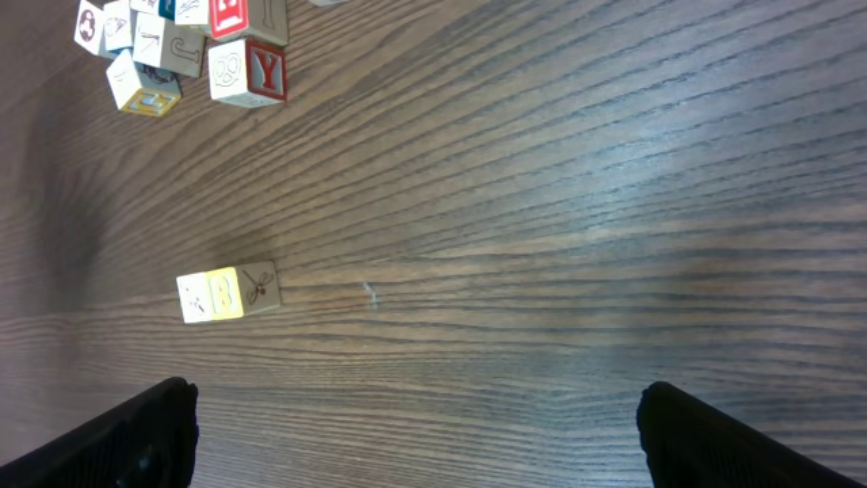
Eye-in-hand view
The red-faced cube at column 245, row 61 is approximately 4.2 centimetres in width.
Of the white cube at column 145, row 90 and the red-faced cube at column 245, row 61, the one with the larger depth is the white cube.
